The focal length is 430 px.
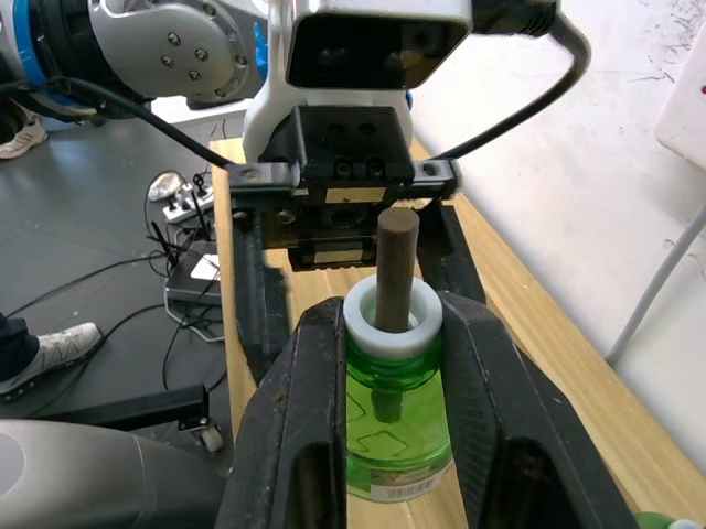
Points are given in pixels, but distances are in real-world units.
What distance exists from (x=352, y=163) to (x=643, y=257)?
1.026 feet

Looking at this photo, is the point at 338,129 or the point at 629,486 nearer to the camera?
the point at 338,129

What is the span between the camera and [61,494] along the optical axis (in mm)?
302

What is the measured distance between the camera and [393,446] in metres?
0.106

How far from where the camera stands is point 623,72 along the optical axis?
1.056 ft

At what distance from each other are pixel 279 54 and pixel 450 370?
10.1 centimetres

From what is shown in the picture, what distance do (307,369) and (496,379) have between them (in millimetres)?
30

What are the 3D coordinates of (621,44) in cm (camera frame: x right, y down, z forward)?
(20.2, -16.4, 31.9)

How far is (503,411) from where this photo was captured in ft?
0.206

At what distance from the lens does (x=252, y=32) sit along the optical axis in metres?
0.195

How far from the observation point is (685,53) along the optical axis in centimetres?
27.3

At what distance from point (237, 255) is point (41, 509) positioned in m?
0.294

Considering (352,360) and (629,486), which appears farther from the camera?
(629,486)

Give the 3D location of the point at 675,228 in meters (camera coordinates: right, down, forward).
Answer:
(0.231, -0.024, 0.304)

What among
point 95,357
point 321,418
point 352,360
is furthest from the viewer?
point 95,357

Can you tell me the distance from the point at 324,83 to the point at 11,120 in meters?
0.218

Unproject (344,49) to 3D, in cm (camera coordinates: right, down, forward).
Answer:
(-0.2, -5.6, 11.2)

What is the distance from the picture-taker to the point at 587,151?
0.377 meters

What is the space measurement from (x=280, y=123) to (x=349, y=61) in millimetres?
36

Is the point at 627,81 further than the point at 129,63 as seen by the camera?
Yes

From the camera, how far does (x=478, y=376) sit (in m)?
0.069

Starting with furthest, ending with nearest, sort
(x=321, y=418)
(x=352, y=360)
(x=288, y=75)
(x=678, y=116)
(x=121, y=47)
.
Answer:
(x=678, y=116)
(x=121, y=47)
(x=288, y=75)
(x=352, y=360)
(x=321, y=418)

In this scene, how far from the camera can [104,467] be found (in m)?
0.338
